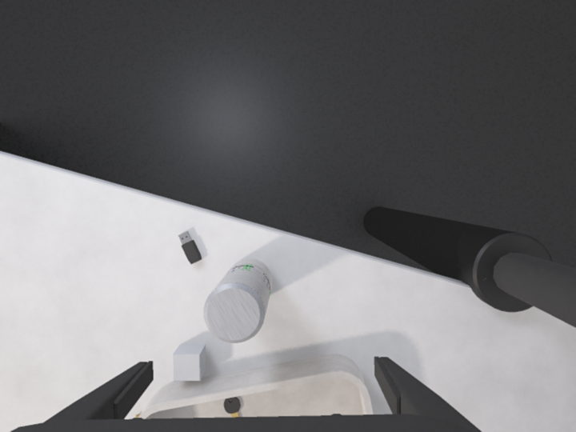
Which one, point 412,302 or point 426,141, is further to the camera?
point 426,141

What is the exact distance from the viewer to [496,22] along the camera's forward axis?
3.815ft

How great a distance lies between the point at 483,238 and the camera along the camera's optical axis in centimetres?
48.1

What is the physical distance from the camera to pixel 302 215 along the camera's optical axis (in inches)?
47.41

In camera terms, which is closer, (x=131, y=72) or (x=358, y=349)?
(x=358, y=349)

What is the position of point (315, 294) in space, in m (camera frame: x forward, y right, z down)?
(0.487, 0.032, 0.092)

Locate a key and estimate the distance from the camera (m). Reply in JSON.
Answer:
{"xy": [232, 406], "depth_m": 0.490}

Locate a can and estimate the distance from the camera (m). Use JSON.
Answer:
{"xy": [239, 302], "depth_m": 0.353}

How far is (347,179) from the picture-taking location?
119.6cm

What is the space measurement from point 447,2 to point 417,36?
0.123 meters

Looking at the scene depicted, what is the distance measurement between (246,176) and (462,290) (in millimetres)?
810

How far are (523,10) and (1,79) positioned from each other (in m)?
1.488

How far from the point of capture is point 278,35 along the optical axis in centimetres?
117.4

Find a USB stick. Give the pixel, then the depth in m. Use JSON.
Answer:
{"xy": [190, 248], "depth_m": 0.477}

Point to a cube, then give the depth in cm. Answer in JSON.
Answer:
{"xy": [189, 362], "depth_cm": 46.3}

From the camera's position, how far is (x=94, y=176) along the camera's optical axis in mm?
1206

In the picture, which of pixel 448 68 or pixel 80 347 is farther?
pixel 448 68

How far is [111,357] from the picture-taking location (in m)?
0.495

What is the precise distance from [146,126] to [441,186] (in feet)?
2.831

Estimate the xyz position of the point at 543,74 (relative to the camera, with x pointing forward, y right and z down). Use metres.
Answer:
(1.170, 0.718, -0.396)

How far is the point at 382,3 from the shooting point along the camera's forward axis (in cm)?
116.4
